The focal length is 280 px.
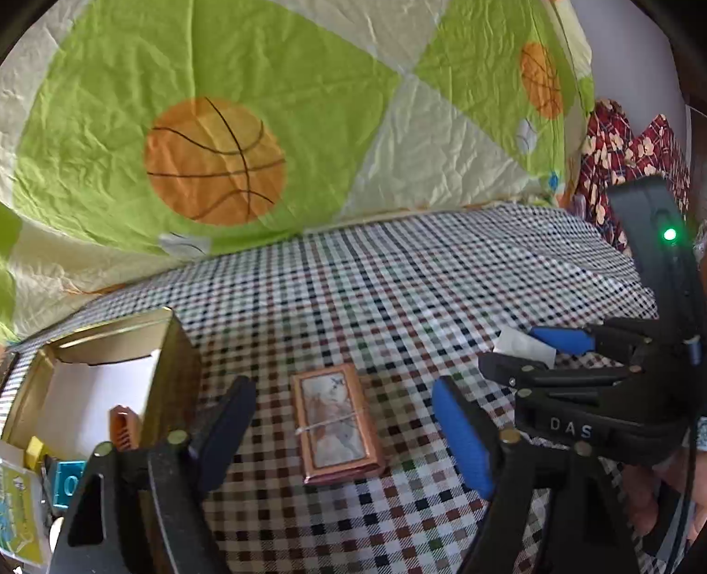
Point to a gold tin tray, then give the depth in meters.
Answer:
(168, 360), 0.143 meters

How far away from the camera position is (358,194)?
0.339 m

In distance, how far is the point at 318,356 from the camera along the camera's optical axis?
7.91 inches

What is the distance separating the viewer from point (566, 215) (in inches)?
15.68

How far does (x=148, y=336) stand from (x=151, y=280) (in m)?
0.171

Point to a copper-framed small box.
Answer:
(335, 422)

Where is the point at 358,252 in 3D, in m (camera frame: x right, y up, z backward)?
(0.006, 0.040, -0.324)

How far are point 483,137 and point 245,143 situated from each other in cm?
33.1

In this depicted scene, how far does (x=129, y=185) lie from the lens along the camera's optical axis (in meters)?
0.221

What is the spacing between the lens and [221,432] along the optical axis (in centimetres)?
7.2

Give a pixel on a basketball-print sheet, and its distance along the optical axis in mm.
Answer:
[260, 131], 254 mm

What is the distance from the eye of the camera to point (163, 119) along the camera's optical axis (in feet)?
0.663

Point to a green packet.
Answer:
[12,511]

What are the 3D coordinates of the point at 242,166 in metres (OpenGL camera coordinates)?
(-0.118, 0.133, -0.267)

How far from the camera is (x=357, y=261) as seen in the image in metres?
0.306

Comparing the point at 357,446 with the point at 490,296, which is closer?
the point at 357,446

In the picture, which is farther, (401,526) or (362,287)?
(362,287)

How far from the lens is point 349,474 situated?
0.117 metres

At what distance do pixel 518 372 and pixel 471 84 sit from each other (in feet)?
1.270

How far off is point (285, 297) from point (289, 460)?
15.9 cm

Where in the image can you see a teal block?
(67,486)

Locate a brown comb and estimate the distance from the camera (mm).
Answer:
[122,426], 123 mm

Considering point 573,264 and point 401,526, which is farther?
point 573,264
